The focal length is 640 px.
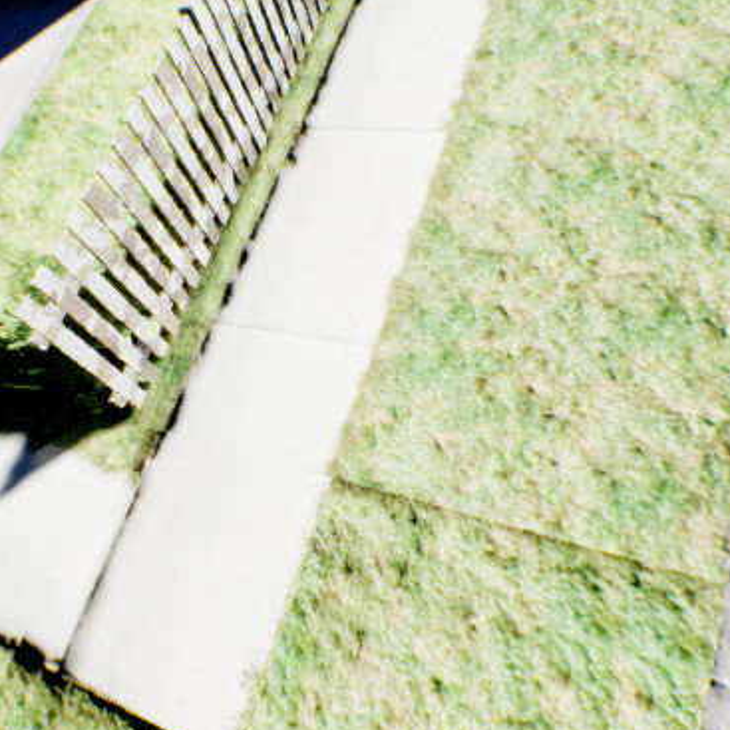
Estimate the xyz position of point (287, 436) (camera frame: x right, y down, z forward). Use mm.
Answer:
(-489, 438, 3817)

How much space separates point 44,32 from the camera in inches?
273

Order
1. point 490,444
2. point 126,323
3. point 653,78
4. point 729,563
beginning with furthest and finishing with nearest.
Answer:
1. point 653,78
2. point 126,323
3. point 490,444
4. point 729,563

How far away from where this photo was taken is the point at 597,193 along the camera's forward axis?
4.12 m

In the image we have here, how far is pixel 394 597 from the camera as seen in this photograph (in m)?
3.26

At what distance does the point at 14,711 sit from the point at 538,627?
2.91m

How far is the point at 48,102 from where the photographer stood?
6.29 metres

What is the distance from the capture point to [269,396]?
13.0 feet

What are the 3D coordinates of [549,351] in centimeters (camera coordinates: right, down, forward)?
(100, -7, 371)

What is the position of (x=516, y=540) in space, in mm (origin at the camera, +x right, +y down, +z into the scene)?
(727, 876, 3277)

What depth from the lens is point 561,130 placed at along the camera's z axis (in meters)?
4.41

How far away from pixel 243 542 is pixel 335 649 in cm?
78

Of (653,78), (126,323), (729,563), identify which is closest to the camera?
(729,563)

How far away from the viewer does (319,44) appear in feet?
17.9

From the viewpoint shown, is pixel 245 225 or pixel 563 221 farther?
pixel 245 225

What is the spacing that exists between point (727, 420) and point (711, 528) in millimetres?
547

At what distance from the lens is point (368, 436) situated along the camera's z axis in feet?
12.1

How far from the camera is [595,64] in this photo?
15.1ft

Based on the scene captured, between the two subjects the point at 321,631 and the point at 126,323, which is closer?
the point at 321,631

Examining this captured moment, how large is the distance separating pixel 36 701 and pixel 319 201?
367 centimetres

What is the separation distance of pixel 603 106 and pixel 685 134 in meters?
0.54

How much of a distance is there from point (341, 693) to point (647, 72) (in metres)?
4.24
